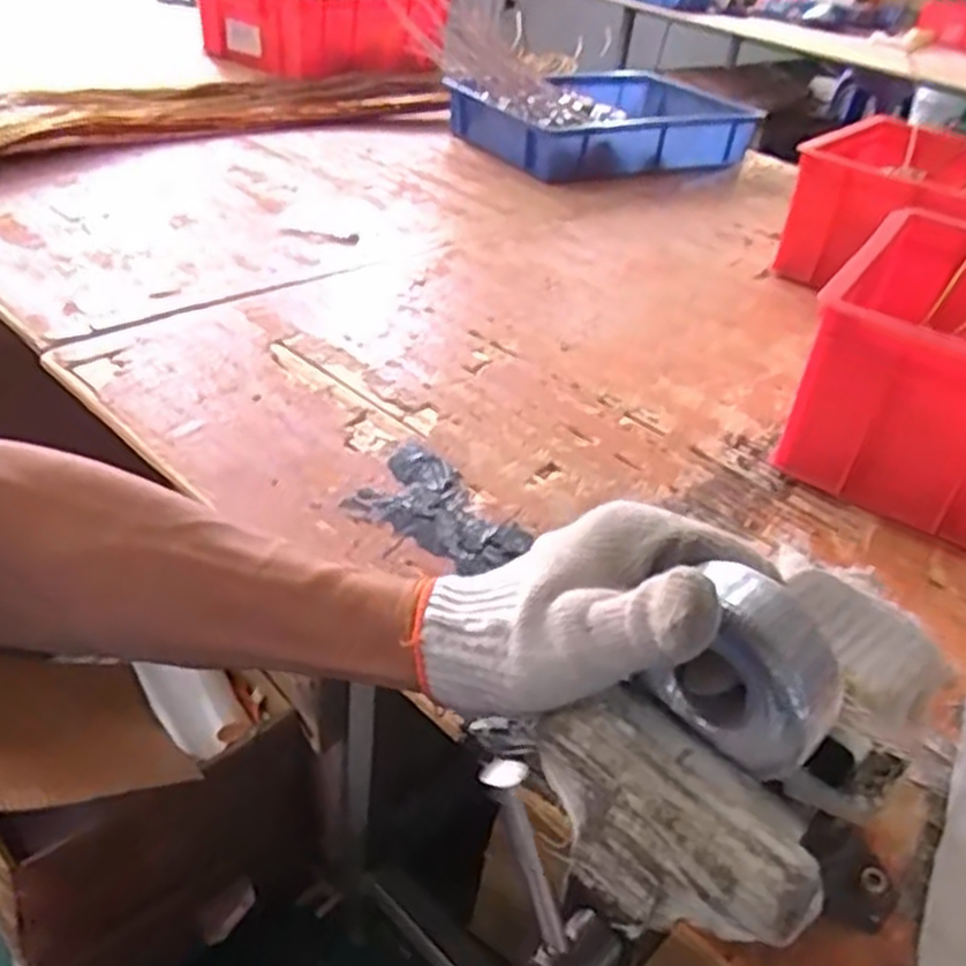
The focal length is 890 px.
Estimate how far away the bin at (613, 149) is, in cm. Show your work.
Endpoints: (454, 135), (763, 115)
Real size ≈ 49.4 cm
Size in the image = √((763 - 454)² + (135 - 115)²) = 310 px
Distance = focal length × real size / size in the image = 890 × 49.4 / 310 = 141.8 cm
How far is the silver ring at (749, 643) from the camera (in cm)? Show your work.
Endpoints: (642, 673), (789, 775)
Real size ≈ 6.2 cm
Size in the image = √((789 - 642)² + (775 - 673)²) = 179 px
Distance = focal length × real size / size in the image = 890 × 6.2 / 179 = 30.8 cm
